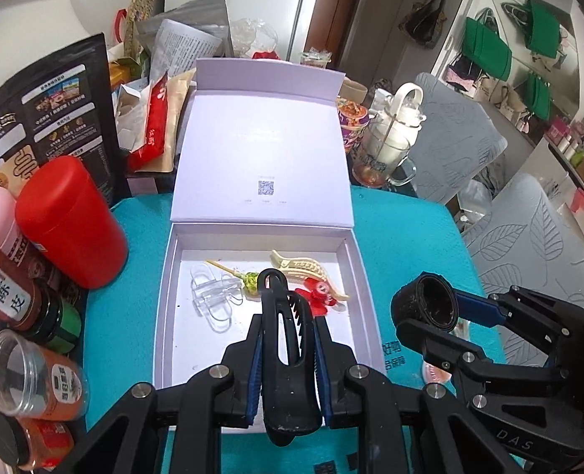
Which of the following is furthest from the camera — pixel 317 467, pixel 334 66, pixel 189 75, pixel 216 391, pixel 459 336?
pixel 334 66

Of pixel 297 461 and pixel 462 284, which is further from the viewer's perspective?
pixel 462 284

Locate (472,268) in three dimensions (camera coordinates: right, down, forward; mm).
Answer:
(340, 52, 393)

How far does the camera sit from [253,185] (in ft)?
0.996

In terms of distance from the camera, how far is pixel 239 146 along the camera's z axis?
31.5 centimetres

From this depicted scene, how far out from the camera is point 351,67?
2888 millimetres

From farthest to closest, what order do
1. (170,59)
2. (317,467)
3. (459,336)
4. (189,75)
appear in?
1. (170,59)
2. (189,75)
3. (459,336)
4. (317,467)

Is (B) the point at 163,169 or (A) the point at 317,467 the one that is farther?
(B) the point at 163,169

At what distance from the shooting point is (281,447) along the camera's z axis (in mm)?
202

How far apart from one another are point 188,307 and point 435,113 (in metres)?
0.876

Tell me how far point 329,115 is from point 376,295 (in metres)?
0.277

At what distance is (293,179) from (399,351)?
262mm

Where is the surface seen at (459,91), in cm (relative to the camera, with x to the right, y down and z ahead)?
(121.3, -108.2, 134.5)

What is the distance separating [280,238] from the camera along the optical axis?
1.045ft

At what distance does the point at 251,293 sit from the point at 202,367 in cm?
10.3

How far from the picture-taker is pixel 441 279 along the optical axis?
0.477ft

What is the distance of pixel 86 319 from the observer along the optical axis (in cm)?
23.4

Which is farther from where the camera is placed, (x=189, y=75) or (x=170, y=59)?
(x=170, y=59)

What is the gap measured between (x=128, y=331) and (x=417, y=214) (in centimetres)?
49.0

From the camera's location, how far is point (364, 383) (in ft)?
0.227

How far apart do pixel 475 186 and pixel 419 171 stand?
1.156 m

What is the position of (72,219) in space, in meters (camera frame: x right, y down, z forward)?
(-0.214, -0.022, 0.183)

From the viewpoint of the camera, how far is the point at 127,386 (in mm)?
205
